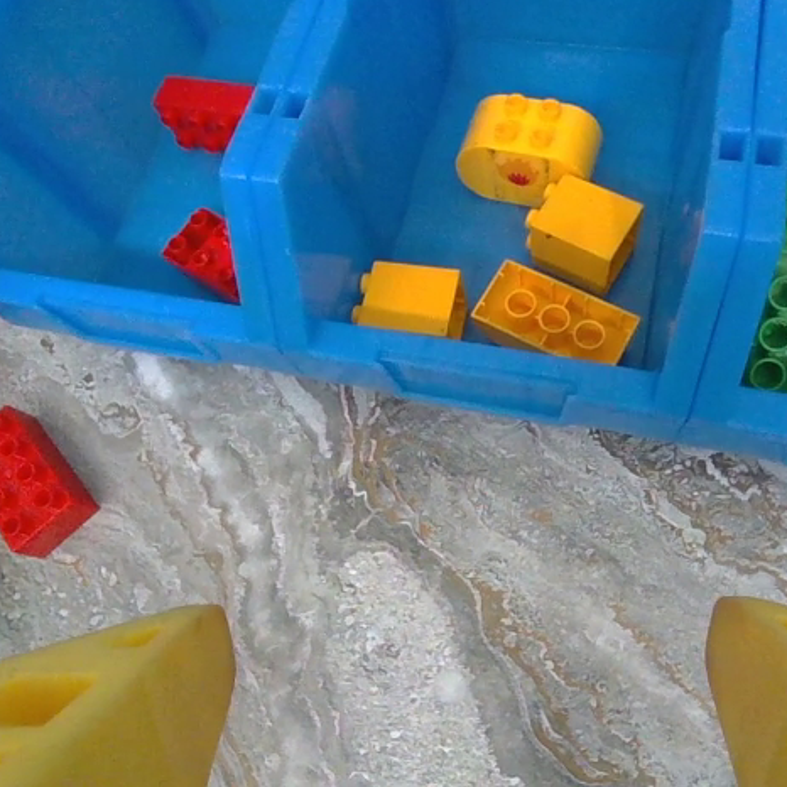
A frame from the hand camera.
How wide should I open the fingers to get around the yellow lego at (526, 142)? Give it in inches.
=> About 2.3 inches across.
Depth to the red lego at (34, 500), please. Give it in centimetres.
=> 27.7 centimetres from the camera.
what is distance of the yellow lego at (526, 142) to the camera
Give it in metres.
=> It's about 0.291 metres away.
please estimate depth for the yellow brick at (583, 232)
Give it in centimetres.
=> Estimated at 27.9 centimetres.
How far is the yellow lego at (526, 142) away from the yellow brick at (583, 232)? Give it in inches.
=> About 2.0 inches, straight-line.
